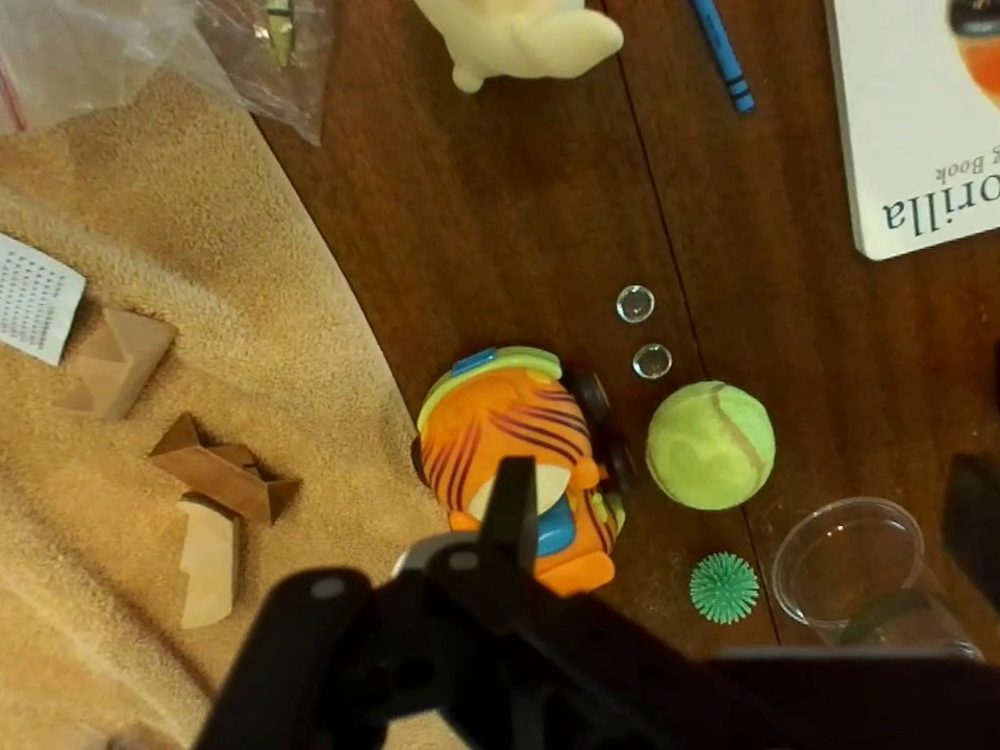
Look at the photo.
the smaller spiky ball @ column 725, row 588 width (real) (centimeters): 3.8
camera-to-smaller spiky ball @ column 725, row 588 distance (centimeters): 42.0
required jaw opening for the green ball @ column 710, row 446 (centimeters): 6.1
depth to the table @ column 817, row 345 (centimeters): 40.1
